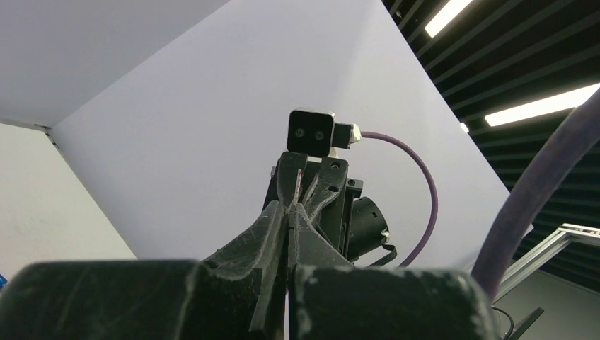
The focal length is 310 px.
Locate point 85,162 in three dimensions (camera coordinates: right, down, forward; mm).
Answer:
(-565, -30, 804)

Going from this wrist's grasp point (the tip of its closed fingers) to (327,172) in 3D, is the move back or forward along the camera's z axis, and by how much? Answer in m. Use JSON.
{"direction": "forward", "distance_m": 0.093}

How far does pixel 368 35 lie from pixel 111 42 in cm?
65.7

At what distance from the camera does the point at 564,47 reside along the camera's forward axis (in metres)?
1.793

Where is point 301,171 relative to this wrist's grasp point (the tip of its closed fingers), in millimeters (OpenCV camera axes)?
(8, -19, 94)

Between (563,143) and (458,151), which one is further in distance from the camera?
(458,151)

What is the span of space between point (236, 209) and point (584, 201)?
3017 mm

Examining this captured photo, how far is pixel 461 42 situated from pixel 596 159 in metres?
1.303

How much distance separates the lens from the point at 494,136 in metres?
2.783

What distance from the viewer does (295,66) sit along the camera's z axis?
0.844m

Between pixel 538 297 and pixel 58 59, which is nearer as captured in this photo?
pixel 58 59

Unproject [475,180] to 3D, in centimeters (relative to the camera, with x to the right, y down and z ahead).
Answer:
(52.8, 1.9, 90.4)

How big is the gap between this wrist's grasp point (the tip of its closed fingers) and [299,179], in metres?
0.083

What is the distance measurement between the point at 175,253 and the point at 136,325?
85.3cm

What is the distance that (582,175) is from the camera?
2.383 metres

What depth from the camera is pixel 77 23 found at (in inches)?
22.84

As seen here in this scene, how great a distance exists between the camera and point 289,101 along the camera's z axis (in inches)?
33.07

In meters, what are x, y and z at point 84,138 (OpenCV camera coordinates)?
(-0.569, -0.094, 0.807)

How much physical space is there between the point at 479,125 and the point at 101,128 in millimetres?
2974

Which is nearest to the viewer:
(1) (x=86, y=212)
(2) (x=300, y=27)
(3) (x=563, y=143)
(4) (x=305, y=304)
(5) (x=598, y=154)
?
(4) (x=305, y=304)

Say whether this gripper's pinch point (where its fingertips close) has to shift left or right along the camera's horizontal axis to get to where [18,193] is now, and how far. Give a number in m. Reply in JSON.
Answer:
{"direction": "left", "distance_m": 0.508}

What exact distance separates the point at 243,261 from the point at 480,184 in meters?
0.998

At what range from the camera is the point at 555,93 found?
1979 mm

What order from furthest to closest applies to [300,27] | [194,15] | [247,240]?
[300,27] → [194,15] → [247,240]

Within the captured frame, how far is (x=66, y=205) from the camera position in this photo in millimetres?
644

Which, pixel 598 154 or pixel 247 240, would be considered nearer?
pixel 247 240

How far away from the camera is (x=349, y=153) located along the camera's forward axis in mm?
874
